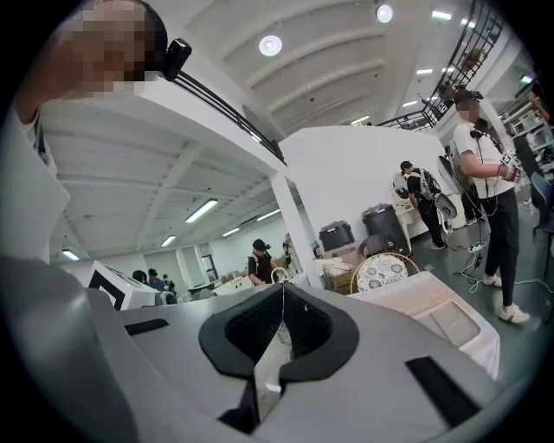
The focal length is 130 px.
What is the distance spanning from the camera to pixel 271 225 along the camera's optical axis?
520.0 cm

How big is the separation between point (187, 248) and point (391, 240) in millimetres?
6156

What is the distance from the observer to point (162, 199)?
169.9cm

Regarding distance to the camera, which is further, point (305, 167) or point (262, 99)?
point (262, 99)

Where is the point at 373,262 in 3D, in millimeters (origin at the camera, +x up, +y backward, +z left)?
(-352, -923, -772)

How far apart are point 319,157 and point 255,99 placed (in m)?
3.15

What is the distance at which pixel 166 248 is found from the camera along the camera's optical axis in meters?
4.01

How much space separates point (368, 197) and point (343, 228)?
3.627ft

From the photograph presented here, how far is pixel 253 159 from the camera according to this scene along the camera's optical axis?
1.70m

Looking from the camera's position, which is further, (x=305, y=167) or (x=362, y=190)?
(x=305, y=167)

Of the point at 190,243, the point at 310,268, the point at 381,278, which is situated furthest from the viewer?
the point at 190,243

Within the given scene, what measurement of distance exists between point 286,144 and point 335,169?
1490mm

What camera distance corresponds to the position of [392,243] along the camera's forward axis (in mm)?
1619

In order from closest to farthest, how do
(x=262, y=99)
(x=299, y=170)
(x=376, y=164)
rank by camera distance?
(x=376, y=164)
(x=299, y=170)
(x=262, y=99)

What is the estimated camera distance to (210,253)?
4.88 m

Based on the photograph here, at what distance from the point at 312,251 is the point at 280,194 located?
118.1 cm

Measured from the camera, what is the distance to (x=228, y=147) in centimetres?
131.9

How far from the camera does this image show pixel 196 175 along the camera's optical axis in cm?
186.3

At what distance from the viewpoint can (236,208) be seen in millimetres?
4019

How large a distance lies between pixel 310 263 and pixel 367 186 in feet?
6.67

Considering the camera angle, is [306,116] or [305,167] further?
[306,116]

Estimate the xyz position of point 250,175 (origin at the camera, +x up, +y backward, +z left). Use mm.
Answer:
(931, -2581, 613)

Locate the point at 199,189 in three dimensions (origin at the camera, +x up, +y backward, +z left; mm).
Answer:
(600, -2244, 1551)
